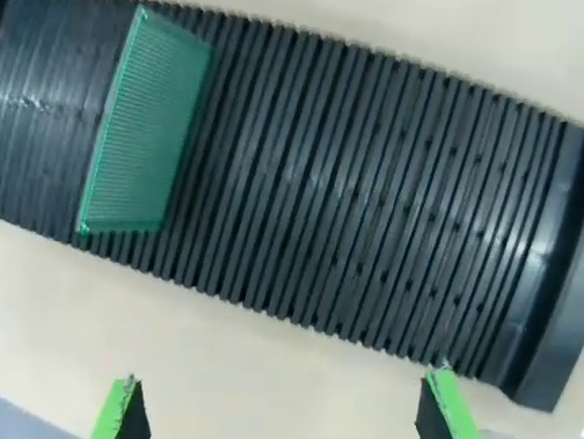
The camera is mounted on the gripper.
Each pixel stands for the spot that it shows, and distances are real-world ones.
Measure the straight-line distance from the spot at pixel (245, 252) to the spot at pixel (213, 236). 0.02m
distance camera the spot at pixel (363, 190) 0.28m
Compute the depth of the spot at pixel (245, 252) in camera coordinates. 0.29m
